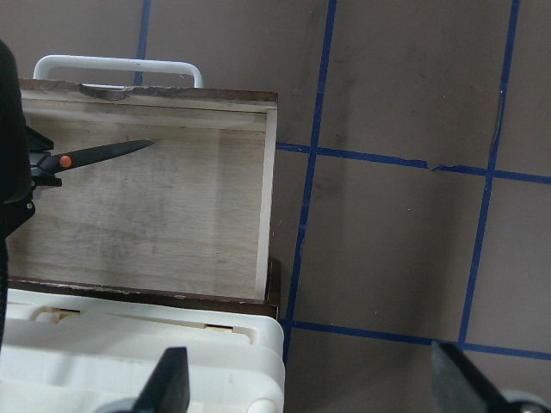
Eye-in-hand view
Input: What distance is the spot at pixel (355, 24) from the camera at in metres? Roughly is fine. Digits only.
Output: 0.52
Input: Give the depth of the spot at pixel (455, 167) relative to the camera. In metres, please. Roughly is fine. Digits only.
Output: 0.53
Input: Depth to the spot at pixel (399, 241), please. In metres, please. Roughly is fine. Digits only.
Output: 0.54
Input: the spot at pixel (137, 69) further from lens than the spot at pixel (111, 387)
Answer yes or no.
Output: Yes
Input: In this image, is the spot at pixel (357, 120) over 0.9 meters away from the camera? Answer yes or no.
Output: No
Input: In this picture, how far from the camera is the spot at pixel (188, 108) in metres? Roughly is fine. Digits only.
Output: 0.38
